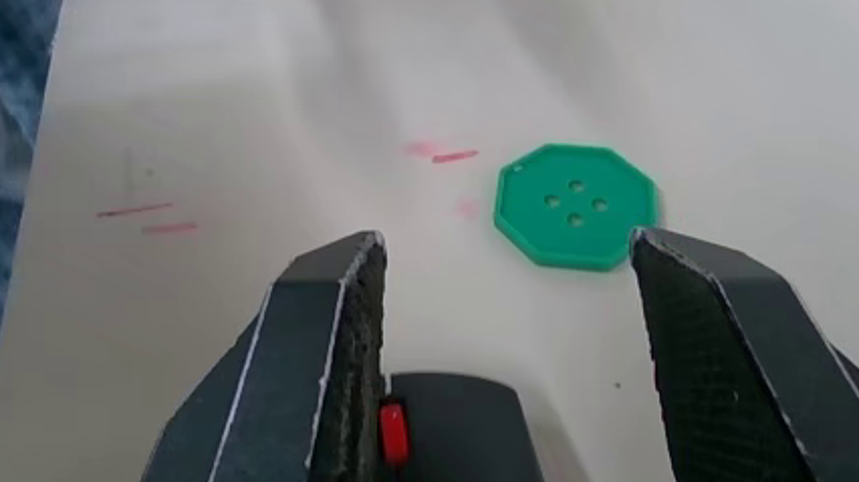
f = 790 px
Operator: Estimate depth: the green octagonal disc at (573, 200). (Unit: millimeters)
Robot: 230
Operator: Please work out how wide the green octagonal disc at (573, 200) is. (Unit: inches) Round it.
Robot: 2
